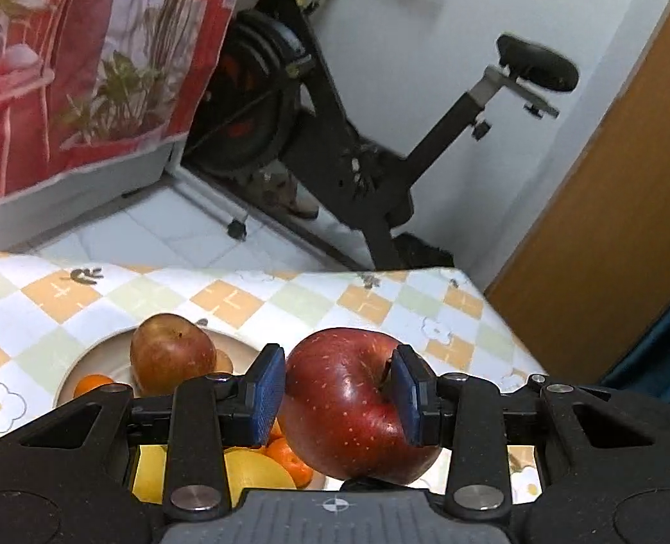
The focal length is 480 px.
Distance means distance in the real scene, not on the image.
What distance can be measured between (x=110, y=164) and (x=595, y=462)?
1.171 m

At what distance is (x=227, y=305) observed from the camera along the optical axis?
0.448m

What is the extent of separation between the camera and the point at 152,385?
30.3cm

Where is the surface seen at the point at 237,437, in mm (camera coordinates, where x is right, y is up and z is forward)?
(-22, -38, 104)

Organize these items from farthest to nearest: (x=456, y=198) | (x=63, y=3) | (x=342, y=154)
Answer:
(x=456, y=198), (x=342, y=154), (x=63, y=3)

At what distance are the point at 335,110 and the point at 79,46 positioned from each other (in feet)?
2.129

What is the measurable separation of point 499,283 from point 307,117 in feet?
2.211

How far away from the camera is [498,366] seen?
53.3cm

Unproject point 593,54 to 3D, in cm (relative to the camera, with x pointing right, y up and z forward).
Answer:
(72.8, 59.8, 110.3)

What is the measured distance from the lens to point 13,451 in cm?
6.4

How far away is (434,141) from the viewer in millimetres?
1110

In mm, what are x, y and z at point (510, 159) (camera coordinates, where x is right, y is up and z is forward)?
(520, 329, 1328)

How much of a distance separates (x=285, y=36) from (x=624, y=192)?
0.887 m

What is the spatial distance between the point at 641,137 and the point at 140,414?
0.840m

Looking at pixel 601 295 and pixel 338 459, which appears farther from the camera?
pixel 601 295

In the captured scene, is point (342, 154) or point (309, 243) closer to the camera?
point (342, 154)

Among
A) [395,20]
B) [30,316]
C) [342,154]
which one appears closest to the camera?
[30,316]

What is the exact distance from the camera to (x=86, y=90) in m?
0.821

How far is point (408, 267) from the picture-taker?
138.6 cm

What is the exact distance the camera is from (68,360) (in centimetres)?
32.5

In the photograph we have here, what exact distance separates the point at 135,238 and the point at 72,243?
0.172 m

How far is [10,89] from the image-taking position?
640mm
